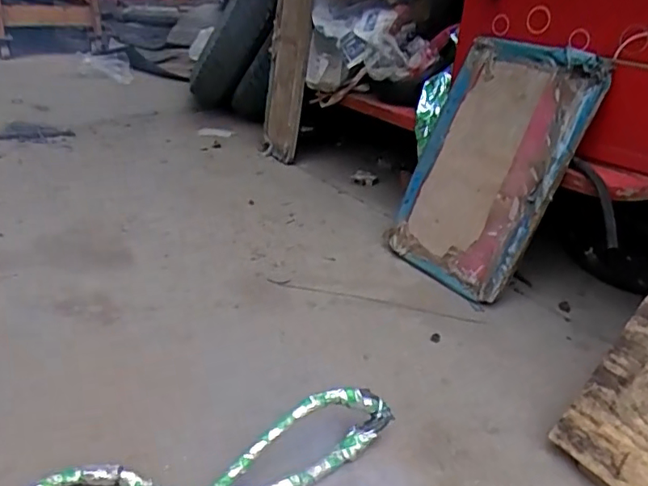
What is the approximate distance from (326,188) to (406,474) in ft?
2.797

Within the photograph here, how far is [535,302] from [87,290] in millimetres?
789

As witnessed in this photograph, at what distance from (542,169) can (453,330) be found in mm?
303

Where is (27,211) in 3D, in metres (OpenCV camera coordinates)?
(-0.589, -0.062, 1.154)

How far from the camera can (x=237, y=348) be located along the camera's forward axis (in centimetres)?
87.7

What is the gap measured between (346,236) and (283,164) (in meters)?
0.425

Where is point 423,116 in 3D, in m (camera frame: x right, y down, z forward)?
(0.199, -0.253, 1.160)

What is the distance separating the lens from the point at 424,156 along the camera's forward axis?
114.6 centimetres

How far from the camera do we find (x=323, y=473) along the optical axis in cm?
67.9

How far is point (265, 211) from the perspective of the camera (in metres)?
1.279

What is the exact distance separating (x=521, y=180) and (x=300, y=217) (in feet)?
1.627

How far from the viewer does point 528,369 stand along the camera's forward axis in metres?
0.881

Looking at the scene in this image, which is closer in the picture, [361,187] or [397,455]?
[397,455]

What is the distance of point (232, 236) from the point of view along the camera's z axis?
1.119m

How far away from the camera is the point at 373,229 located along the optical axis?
1203 millimetres

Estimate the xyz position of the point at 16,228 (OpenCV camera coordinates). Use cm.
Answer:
(-58.2, -2.7, 109.9)

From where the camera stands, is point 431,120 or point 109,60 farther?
point 109,60

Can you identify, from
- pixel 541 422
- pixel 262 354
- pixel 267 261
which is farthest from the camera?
pixel 267 261

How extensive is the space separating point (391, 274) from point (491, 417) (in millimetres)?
360

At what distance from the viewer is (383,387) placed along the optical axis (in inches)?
31.62

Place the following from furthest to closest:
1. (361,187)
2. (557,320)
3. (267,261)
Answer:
(361,187), (267,261), (557,320)

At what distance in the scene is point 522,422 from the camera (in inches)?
30.67

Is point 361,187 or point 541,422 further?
point 361,187
